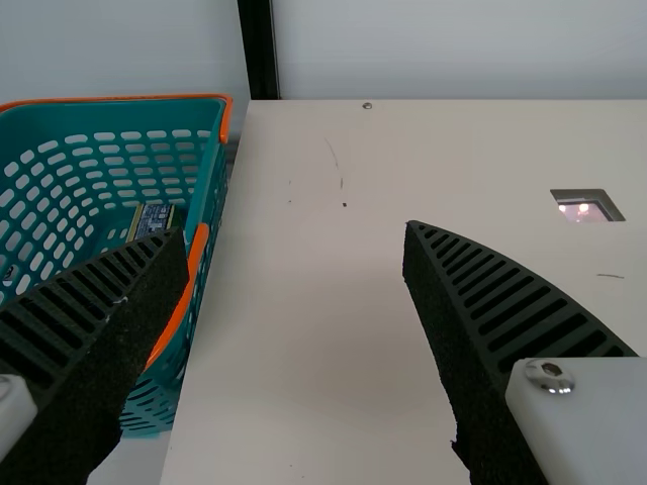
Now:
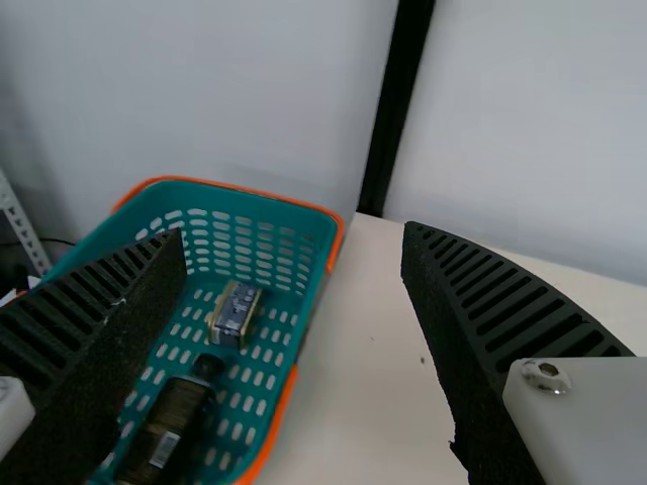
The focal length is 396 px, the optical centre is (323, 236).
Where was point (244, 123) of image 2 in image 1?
[104, 37]
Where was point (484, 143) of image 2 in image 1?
out of view
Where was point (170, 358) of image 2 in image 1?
hidden
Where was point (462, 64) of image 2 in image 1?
out of view
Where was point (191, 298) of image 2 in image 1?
[105, 238]
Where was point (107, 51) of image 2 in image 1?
out of view
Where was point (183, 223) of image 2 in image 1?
[64, 156]
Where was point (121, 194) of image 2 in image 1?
hidden
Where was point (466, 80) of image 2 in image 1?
out of view
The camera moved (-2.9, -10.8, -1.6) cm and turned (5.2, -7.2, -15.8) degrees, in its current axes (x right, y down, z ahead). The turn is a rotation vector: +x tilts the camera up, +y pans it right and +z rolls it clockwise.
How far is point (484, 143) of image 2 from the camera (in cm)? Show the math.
Match in image 1: out of view, so can't triangulate
Estimated depth ≈ 50.9 cm
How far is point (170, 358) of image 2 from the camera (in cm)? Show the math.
Match in image 1: hidden, so can't triangulate
Estimated depth ≈ 50.7 cm
